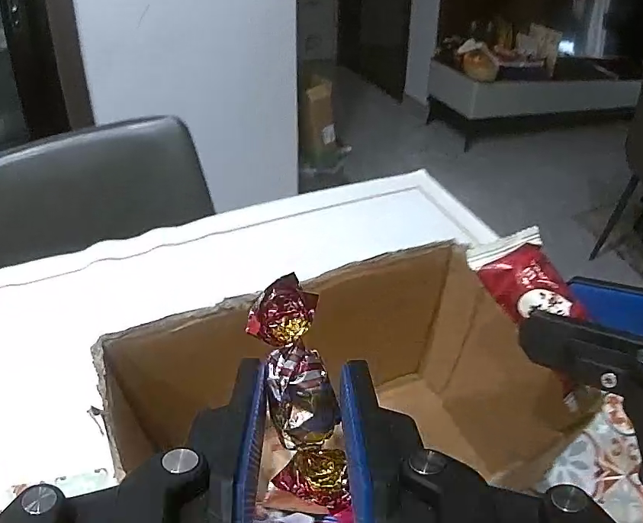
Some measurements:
farthest of pixel (185, 314) and pixel (480, 13):
Pixel (480, 13)
pixel (196, 78) depth (from camera):
119 centimeters
pixel (252, 199) depth from viewpoint:
152 centimeters
more remote of pixel (459, 492) and pixel (160, 91):
Pixel (160, 91)
depth to pixel (635, 14):
254 centimeters
